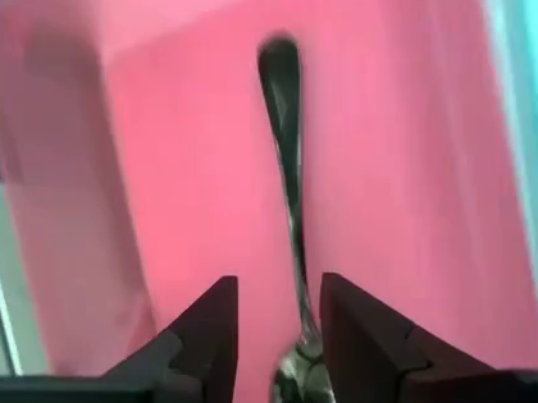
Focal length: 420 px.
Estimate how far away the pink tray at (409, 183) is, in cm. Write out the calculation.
Actual span ≈ 19.9 cm
Opposite edges: (19, 241), (510, 149)
Span in the image = √((510 − 19)² + (241 − 149)²) = 500 px
Depth = focal length × actual span ÷ span in the image = 420 × 19.9 ÷ 500 = 16.7 cm
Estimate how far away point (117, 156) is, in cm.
23.1
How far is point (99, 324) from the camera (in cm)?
20.2
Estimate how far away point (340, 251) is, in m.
0.183
